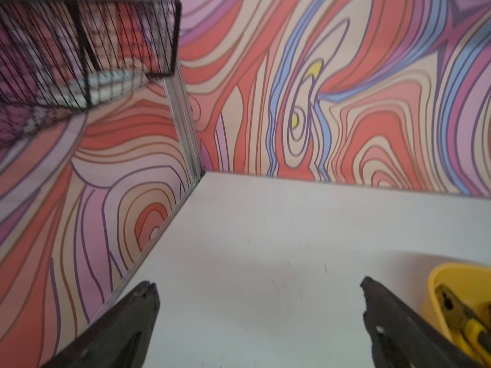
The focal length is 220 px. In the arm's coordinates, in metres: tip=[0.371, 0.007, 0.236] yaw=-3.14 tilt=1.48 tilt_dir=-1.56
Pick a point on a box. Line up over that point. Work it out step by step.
Box: at (469, 275)
Spot straight below the gripper: below the picture
Error right in the picture ≈ 0.256 m
Error up in the picture ≈ 0.111 m
Picture right, in the arm's axes = (cos(yaw), sin(yaw)) = (cos(-3.14), sin(-3.14)) = (-1.000, -0.002)
Picture up, in the arm's axes = (-sin(yaw), cos(yaw)) = (0.002, -1.000)
Move = error right × picture right + error up × picture up = 0.256 × (-1.000, -0.002) + 0.111 × (0.002, -1.000) = (-0.256, -0.112) m
Target = tip + move = (0.371, 0.007) + (-0.256, -0.112) = (0.115, -0.105) m
Distance to move = √((-0.256)² + (-0.112)²) = 0.279 m
Lined up before the move (within 0.02 m)? 0.279 ≥ 0.02, so no
